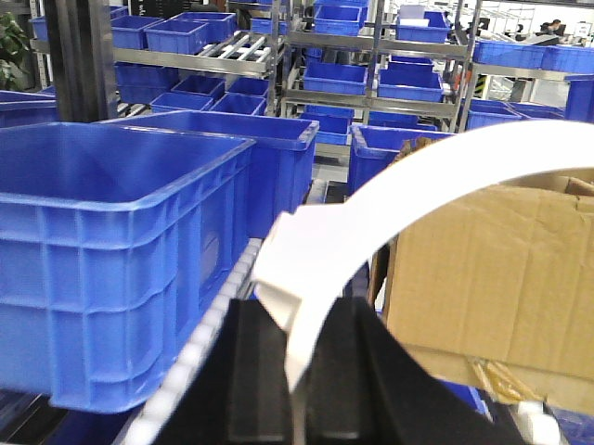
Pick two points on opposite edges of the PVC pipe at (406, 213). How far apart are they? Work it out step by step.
Actual size: about 7.7 cm
Opposite edges: (271, 315), (530, 121)
Size in pixels = sqrt((530 - 271)^2 + (315 - 121)^2) = 324 px
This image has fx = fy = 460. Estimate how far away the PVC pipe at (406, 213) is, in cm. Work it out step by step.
Depth = focal length * actual size / size in pixels = 460 * 7.7 / 324 = 10.9 cm
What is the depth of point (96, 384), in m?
0.34
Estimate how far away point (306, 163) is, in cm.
78.7
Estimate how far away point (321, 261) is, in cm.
9.7
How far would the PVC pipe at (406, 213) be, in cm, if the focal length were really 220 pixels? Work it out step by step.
Depth = focal length * actual size / size in pixels = 220 * 7.7 / 324 = 5.2 cm
